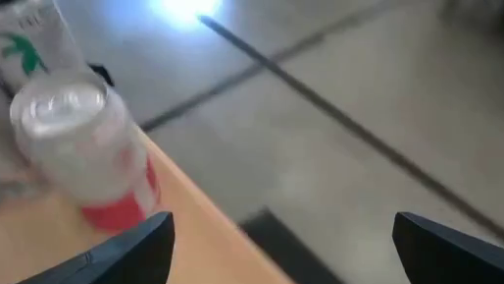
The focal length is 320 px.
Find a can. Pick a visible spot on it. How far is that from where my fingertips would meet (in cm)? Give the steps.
Where the fingertips would meet: pixel (292, 230), depth ≈ 10.9 cm
Can: pixel (77, 134), depth ≈ 17.8 cm
Ahead = object depth − fingertip depth = 17.8 − 10.9 = 6.9 cm
Right of the fingertips ≈ -11.4 cm
Down from the fingertips ≈ -4.2 cm
Straight-line distance = √(ahead² + right² + down²) = √(6.9² + (-11.4)² + (-4.2)²) = 14.0 cm
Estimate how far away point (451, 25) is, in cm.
234.3
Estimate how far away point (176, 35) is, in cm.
207.0
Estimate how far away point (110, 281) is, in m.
0.068
